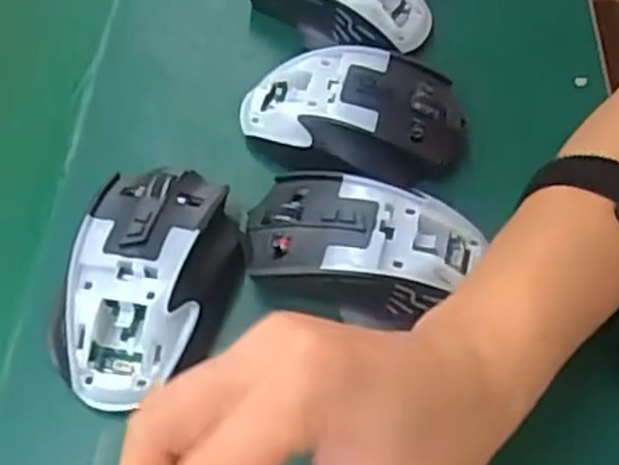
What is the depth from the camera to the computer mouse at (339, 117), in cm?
42.2
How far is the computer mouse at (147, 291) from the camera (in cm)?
36.9
